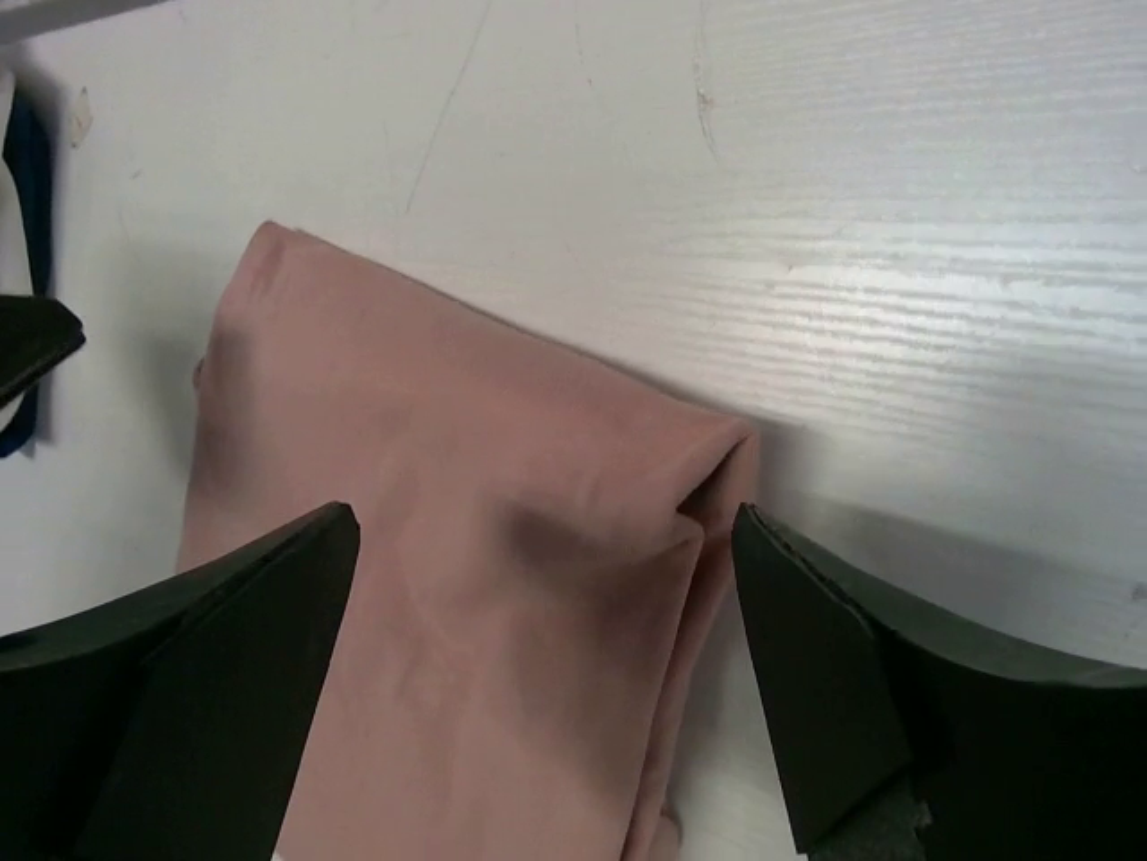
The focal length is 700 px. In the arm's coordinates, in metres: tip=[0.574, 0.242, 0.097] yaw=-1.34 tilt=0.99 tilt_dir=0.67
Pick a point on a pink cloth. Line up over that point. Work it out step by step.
Pink cloth: at (543, 503)
Where the gripper would land: (623, 503)
Gap right in the picture ≈ -0.027 m
Gap up in the picture ≈ -0.002 m
Picture right, in the arm's axes = (cos(yaw), sin(yaw)) = (cos(-1.34), sin(-1.34)) = (0.229, -0.973)
Picture up, in the arm's axes = (-sin(yaw), cos(yaw)) = (0.973, 0.229)
Move = gap right × picture right + gap up × picture up = -0.027 × (0.229, -0.973) + (-0.002) × (0.973, 0.229) = (-0.008, 0.026) m
New position = tip + move = (0.574, 0.242) + (-0.008, 0.026) = (0.566, 0.268) m
Length of the move = √((-0.008)² + 0.026²) = 0.027 m
Lined up before moving (within 0.02 m)? 0.027 ≥ 0.02, so no
